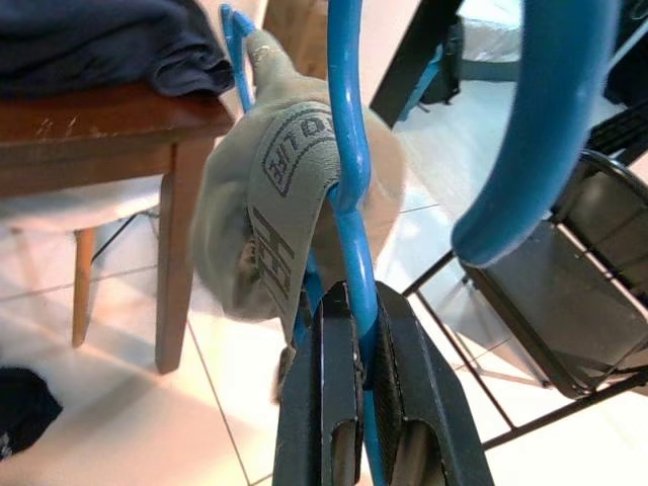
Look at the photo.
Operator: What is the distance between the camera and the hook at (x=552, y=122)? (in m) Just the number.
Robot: 0.068
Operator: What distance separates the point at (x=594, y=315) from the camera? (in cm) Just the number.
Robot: 82.0
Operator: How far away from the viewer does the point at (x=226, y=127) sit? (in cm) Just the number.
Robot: 40.7
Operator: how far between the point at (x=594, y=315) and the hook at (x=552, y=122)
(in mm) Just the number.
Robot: 929
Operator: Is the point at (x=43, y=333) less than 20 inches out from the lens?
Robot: No.
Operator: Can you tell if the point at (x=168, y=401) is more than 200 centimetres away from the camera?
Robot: No.
